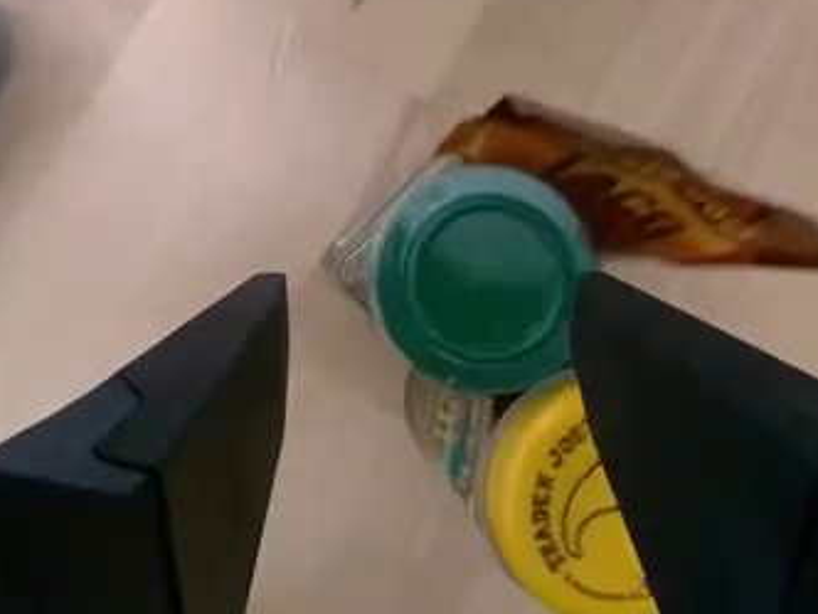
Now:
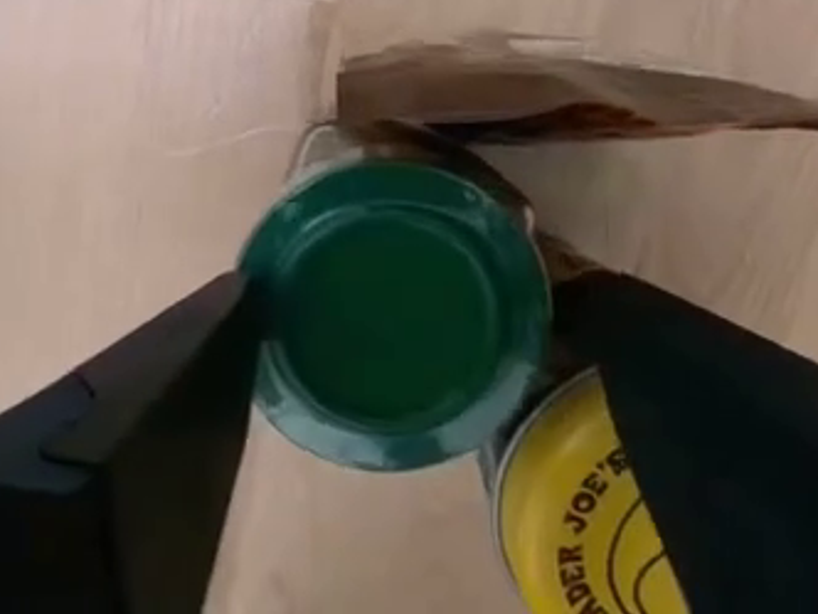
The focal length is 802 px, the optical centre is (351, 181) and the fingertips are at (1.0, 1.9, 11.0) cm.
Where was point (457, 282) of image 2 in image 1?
[526, 256]
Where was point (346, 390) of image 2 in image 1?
[441, 321]
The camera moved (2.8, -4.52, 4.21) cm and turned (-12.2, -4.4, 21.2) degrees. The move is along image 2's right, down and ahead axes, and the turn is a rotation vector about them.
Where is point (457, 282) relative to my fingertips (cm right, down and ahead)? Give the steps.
Match in image 1: (526, 256)
Lens distortion: small
Corrected for the turn = (526, 256) rotated by (12.2, 4.4, -21.2) degrees = (577, 6)
Parallax in y = 6 - 282 = -276 px
Pixels from centre = 6 - 181 = -175 px
Depth = (focal length × move down - pixels from centre × move ahead) / parallax = (802 × (-4.52) - (-175) × 4.21) / (-276) = (-3625.04 - (-736.75)) / (-276) = -2888.29 / (-276) = 10.5 cm
Right of the camera = (x - centre x) × depth / focal length = (457 - 351) × 10.5 / 802 = 1.4 cm
Down from the camera = (y - centre y) × depth / focal length = (282 - 181) × 10.5 / 802 = 1.3 cm
From the fingertips = (right, down, depth) - fingertips = (1.4, 1.3, 10.5) - (1.0, 1.9, 11.0) = (0.4, -0.6, -0.5) cm
Would closing now pinch that exact spot? yes
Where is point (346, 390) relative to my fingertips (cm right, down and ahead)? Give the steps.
Match in image 1: (441, 321)
Lens distortion: small
Corrected for the turn = (441, 321) rotated by (12.2, 4.4, -21.2) degrees = (515, 100)
Parallax in y = 100 - 390 = -290 px
Pixels from centre = 100 - 181 = -81 px
Depth = (focal length × move down - pixels from centre × move ahead) / parallax = (802 × (-4.52) - (-81) × 4.21) / (-290) = (-3625.04 - (-341.01)) / (-290) = -3284.03 / (-290) = 11.3 cm
Right of the camera = (x - centre x) × depth / focal length = (346 - 351) × 11.3 / 802 = -0.1 cm
Down from the camera = (y - centre y) × depth / focal length = (390 - 181) × 11.3 / 802 = 2.9 cm
From the fingertips = (right, down, depth) - fingertips = (-0.1, 2.9, 11.3) - (1.0, 1.9, 11.0) = (-1.1, 1.0, 0.3) cm
Would closing now pinch that exact spot? maybe
